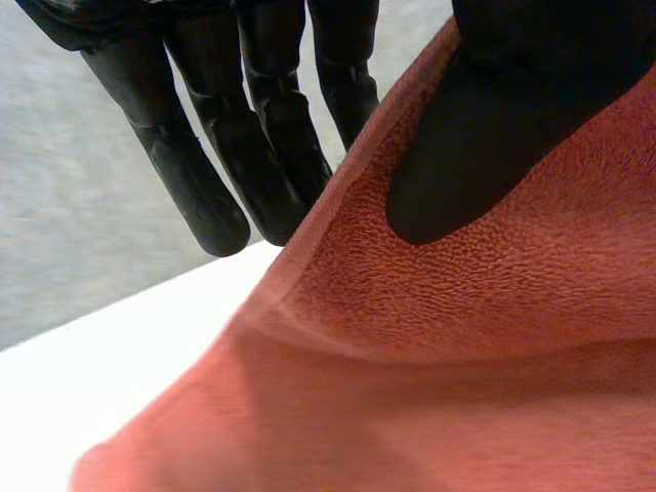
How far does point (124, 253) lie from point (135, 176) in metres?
0.10

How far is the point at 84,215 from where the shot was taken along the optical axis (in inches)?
19.90

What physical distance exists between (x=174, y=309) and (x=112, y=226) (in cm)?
17.0

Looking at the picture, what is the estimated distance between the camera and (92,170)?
505 mm

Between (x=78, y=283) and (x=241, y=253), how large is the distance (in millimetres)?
212

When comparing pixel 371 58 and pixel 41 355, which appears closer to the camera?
pixel 41 355

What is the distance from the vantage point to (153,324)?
41.5cm

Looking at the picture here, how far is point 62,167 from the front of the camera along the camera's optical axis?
487mm

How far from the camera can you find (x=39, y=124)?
0.47 meters

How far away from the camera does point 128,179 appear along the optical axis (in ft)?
1.73

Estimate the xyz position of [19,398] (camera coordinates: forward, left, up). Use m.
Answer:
(0.337, 0.261, -0.126)

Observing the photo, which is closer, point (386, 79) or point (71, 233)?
point (71, 233)

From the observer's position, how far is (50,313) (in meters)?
0.49

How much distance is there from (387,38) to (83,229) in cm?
60.6

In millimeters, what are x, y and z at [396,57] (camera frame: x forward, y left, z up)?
(757, -127, 362)

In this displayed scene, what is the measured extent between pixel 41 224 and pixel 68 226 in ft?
0.09

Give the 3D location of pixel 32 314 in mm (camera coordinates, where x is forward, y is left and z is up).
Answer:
(485, 361, -79)

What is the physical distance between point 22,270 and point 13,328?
7.1 cm

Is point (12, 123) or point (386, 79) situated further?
point (386, 79)

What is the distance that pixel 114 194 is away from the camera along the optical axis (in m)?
0.52

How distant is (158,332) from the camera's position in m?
0.39
